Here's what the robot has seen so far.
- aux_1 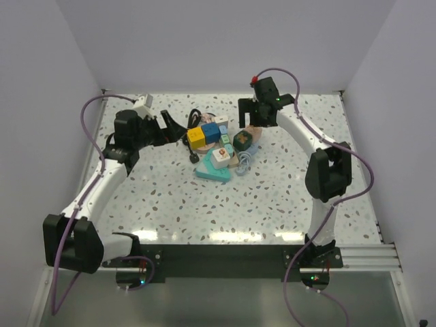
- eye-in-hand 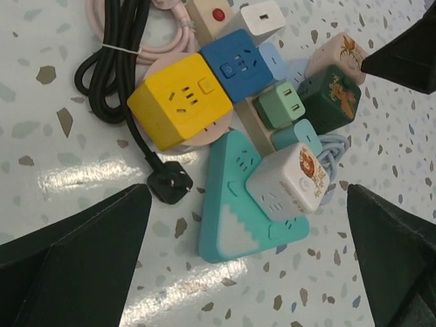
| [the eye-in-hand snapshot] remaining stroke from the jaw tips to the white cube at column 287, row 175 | 10.1 centimetres |
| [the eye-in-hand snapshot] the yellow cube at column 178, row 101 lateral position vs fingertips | 6.3 centimetres to the left |
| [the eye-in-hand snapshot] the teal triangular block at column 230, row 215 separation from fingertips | 19.0 centimetres |
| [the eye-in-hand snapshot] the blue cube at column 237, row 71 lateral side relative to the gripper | left |
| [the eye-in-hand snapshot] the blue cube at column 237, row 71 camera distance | 31.7 centimetres |
